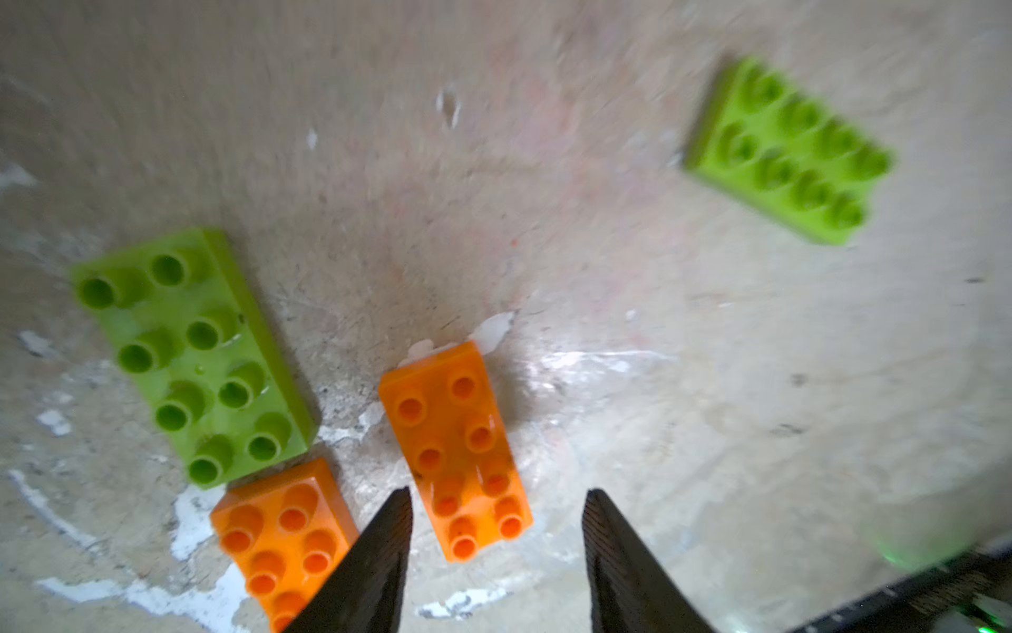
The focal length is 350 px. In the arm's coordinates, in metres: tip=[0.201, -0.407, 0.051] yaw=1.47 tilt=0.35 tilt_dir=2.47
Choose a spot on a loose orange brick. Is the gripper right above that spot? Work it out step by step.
Loose orange brick: pixel (457, 448)
Spot straight below the gripper: (492, 474)
Offset right in the image ≈ -0.010 m
Offset up in the image ≈ 0.009 m
Image right, in the arm's axes = (cos(yaw), sin(yaw)) = (cos(1.47), sin(1.47)) = (0.101, 0.995)
Image up, in the arm's axes = (-sin(yaw), cos(yaw)) = (-0.995, 0.101)
Move = offset right * image right + offset up * image up = -0.010 * (0.101, 0.995) + 0.009 * (-0.995, 0.101) = (-0.010, -0.009) m
Target = tip + move = (0.201, -0.407) + (-0.010, -0.009) = (0.191, -0.416) m
Length of the move = sqrt((-0.010)^2 + (-0.009)^2) = 0.013 m
Lined up (within 0.02 m)? 0.013 < 0.02, so yes
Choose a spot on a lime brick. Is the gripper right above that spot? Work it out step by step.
Lime brick: pixel (191, 355)
Spot straight below the gripper: (492, 474)
Offset right in the image ≈ -0.079 m
Offset up in the image ≈ 0.039 m
Image right, in the arm's axes = (cos(yaw), sin(yaw)) = (cos(1.47), sin(1.47)) = (0.101, 0.995)
Image up, in the arm's axes = (-sin(yaw), cos(yaw)) = (-0.995, 0.101)
Move = offset right * image right + offset up * image up = -0.079 * (0.101, 0.995) + 0.039 * (-0.995, 0.101) = (-0.047, -0.075) m
Target = tip + move = (0.201, -0.407) + (-0.047, -0.075) = (0.154, -0.482) m
Length of the move = sqrt((-0.047)^2 + (-0.075)^2) = 0.089 m
Lined up (within 0.02 m)? 0.089 >= 0.02, so no
